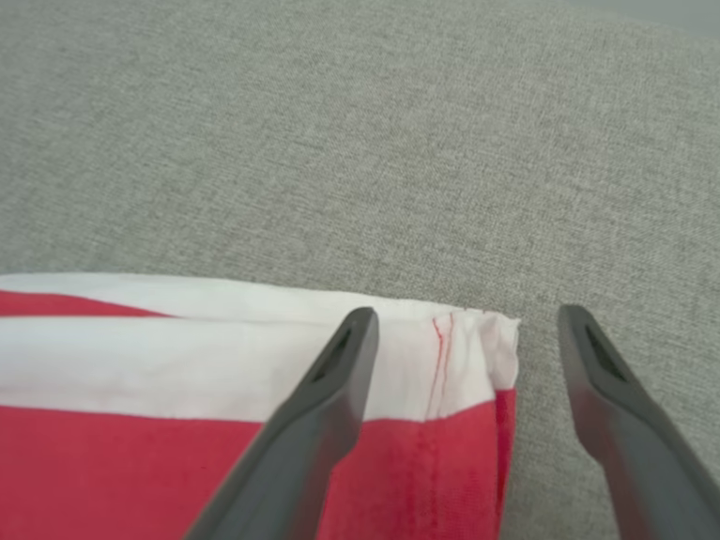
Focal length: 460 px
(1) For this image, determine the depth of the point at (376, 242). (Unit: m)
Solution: Estimated at 0.143 m.
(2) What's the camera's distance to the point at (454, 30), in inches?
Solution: That's 7.1 in.
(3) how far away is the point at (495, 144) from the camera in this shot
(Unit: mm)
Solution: I'd estimate 152 mm.
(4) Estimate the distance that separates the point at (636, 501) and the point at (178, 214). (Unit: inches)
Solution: Estimated: 5.8 in.
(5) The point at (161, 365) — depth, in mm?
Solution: Depth: 124 mm.
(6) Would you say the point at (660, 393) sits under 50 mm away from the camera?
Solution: no
